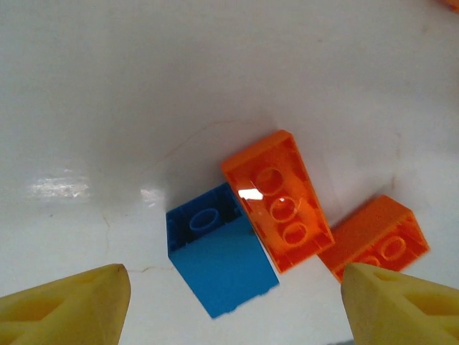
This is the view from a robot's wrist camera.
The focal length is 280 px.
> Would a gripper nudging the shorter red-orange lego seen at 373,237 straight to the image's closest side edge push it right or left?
right
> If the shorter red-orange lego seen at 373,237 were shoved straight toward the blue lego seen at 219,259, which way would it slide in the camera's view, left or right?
left
